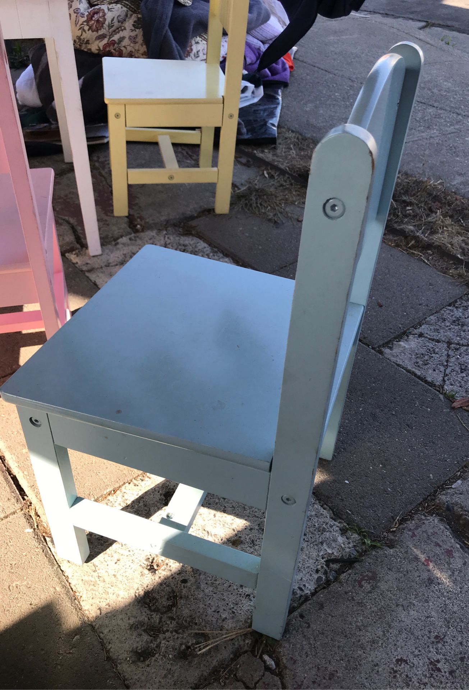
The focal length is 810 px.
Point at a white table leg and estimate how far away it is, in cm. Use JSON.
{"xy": [59, 100], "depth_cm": 193.2}
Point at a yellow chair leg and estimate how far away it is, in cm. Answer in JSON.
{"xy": [119, 158], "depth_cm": 174.8}
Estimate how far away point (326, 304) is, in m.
0.895
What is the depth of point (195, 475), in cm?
104.6
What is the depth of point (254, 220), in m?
1.868
